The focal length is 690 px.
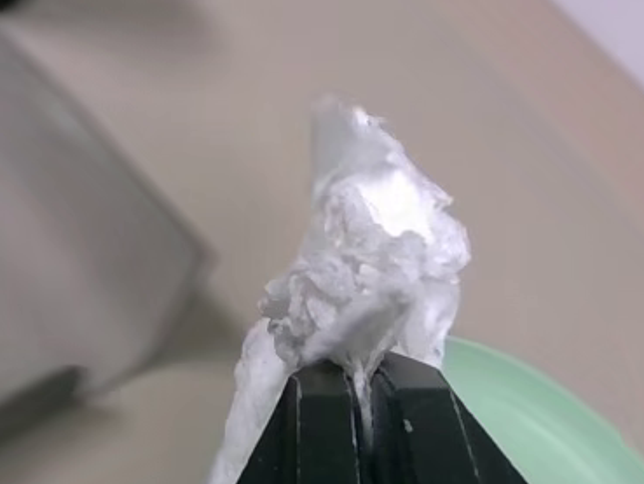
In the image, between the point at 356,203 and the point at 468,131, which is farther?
the point at 468,131

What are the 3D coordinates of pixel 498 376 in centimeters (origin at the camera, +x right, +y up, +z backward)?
(6.9, -5.3, -27.3)

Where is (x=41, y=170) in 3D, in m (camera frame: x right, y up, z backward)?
(-0.104, 0.026, -0.250)

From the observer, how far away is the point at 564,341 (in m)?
0.34

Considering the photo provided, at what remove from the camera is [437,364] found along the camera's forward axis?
0.10 meters

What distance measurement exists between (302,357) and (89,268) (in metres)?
0.16

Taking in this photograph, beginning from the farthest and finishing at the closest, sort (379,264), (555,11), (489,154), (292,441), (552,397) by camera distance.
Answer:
(555,11), (489,154), (552,397), (379,264), (292,441)

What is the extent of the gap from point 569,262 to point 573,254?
1.0 cm

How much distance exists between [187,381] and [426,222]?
137mm

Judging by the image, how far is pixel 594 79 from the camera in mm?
593

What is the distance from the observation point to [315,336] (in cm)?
9.2

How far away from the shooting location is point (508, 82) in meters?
0.51

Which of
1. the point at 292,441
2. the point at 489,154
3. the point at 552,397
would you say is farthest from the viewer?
the point at 489,154

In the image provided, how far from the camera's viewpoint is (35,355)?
20.2 centimetres

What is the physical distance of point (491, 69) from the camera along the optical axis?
50.8cm

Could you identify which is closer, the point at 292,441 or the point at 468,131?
the point at 292,441

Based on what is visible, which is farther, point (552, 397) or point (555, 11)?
point (555, 11)

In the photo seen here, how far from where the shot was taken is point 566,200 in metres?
0.43

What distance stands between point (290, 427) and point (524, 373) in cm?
22.5

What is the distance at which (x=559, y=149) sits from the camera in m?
0.47

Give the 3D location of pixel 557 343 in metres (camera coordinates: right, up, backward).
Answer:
(0.112, -0.049, -0.335)

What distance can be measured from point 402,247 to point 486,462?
39 millimetres
